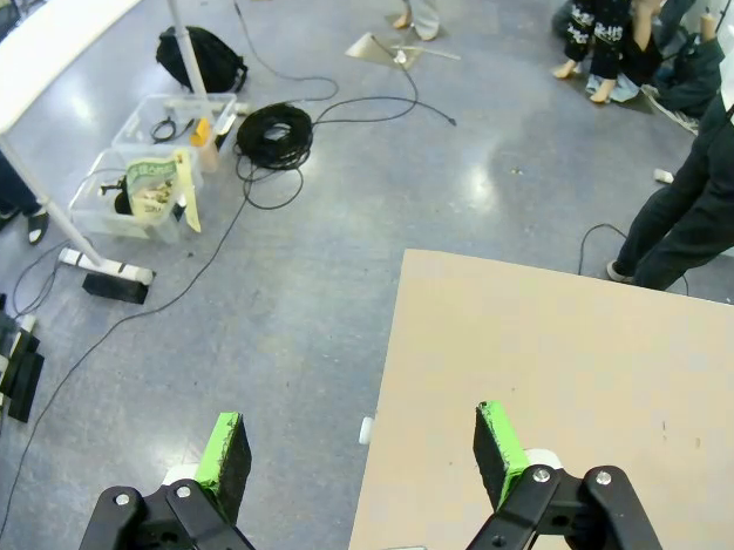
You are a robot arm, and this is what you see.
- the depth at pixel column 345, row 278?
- 1573 mm
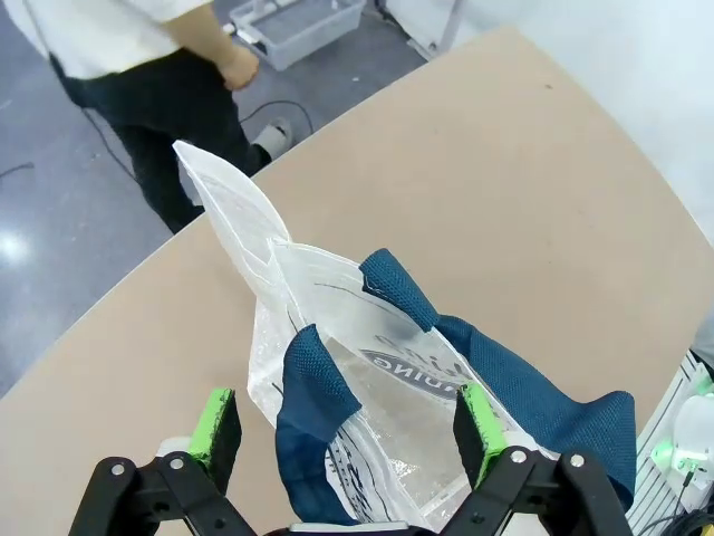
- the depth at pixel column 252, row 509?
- 364 mm
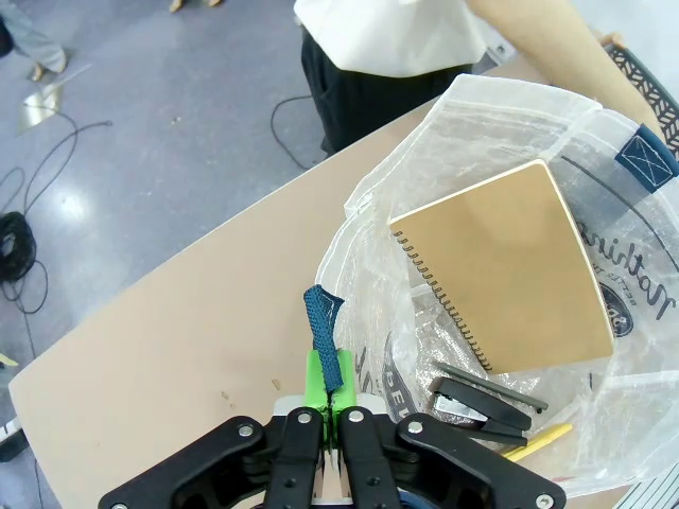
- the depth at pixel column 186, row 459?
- 82 mm
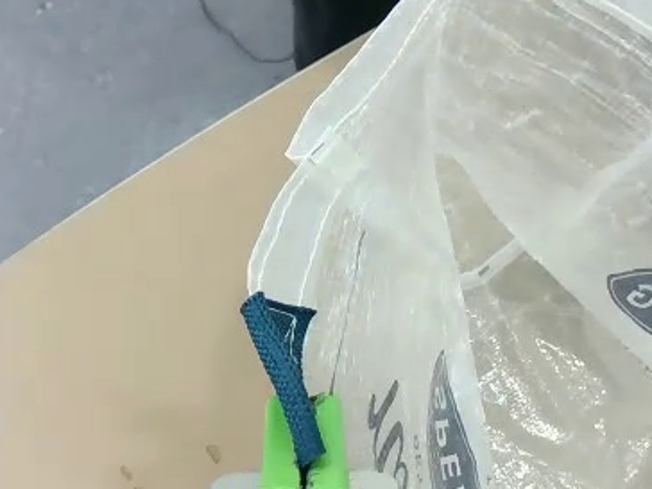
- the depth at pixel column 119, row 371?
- 398 mm
